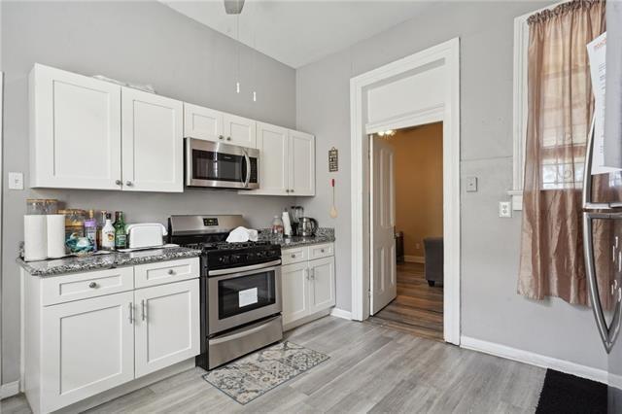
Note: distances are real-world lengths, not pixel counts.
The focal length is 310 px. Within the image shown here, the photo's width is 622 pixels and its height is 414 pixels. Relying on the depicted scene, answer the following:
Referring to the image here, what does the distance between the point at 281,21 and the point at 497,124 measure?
218cm

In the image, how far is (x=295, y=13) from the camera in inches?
113

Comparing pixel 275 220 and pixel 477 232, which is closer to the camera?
pixel 477 232

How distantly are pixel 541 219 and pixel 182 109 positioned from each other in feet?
9.36

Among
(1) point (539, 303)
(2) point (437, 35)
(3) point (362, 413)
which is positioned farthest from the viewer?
(2) point (437, 35)

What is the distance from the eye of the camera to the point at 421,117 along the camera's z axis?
2982 millimetres

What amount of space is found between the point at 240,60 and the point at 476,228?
2.91 meters

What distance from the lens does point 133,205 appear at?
252 cm

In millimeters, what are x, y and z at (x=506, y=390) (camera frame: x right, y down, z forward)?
(1272, 1190, 1993)

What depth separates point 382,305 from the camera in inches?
143

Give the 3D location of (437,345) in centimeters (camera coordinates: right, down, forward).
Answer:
(110, 120, 266)

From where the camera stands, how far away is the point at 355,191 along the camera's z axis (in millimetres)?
3342

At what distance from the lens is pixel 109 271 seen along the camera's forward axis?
1836 mm

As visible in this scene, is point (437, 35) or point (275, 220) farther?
point (275, 220)

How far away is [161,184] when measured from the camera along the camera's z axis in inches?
95.3

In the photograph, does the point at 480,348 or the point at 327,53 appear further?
the point at 327,53

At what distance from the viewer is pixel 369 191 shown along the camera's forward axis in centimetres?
341

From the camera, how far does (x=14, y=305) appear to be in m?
2.01

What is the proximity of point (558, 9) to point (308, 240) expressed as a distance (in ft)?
8.78

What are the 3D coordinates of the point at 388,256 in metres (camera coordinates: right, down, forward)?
(0.96, 0.61, 3.80)

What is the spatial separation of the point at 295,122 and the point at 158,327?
111 inches

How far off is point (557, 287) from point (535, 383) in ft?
2.18

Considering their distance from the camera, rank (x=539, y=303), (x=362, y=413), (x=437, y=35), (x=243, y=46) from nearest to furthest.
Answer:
(x=362, y=413) < (x=539, y=303) < (x=437, y=35) < (x=243, y=46)
